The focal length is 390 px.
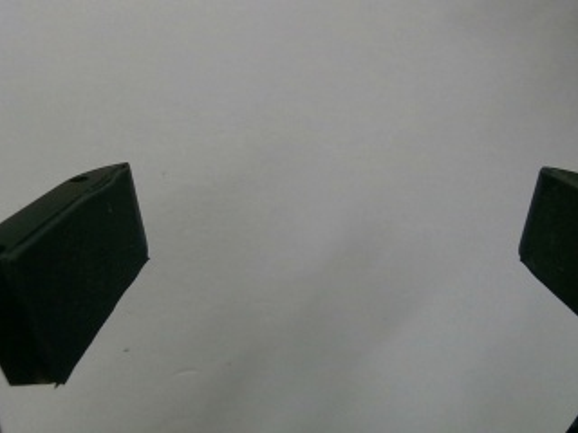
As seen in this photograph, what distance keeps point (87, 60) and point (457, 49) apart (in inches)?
9.53

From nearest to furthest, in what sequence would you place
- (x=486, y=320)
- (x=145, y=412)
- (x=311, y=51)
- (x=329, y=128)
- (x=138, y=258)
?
(x=138, y=258)
(x=145, y=412)
(x=486, y=320)
(x=329, y=128)
(x=311, y=51)

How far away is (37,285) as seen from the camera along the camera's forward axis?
0.06 m

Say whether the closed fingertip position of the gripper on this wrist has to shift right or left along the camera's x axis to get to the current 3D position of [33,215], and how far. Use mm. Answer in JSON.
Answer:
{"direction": "left", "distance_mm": 55}

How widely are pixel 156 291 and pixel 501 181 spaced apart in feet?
0.60

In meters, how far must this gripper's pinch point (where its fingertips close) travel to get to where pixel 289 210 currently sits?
0.09

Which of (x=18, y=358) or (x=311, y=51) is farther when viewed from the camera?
(x=311, y=51)

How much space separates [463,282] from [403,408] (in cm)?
6.3

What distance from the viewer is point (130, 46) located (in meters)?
0.26

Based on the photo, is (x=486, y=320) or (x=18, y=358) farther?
(x=486, y=320)

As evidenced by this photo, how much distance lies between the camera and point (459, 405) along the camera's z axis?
5.83 inches

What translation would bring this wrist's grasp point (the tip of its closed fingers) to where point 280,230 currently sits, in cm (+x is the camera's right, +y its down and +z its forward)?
(-1.4, 1.1, 8.0)

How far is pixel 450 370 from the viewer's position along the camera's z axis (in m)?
0.15

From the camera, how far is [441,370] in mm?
155

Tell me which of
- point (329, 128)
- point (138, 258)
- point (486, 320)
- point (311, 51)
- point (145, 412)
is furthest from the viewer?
point (311, 51)

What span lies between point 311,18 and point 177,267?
203 mm

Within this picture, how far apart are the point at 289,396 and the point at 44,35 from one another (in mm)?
265

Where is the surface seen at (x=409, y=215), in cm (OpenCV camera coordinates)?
(6.0, 0.0, 19.3)

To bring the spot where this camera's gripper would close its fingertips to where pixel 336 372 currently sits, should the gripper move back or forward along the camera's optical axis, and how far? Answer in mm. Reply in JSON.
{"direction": "forward", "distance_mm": 46}

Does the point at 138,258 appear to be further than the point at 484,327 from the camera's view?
No

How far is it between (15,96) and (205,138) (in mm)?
112

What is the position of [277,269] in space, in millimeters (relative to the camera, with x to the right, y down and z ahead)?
(-5, 24, 176)

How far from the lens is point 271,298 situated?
169 millimetres

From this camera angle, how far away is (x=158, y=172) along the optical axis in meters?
0.20

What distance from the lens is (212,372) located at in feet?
0.50

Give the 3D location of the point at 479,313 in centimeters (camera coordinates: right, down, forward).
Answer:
(8.4, 4.3, 16.7)

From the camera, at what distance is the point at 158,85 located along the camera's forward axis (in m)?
0.24
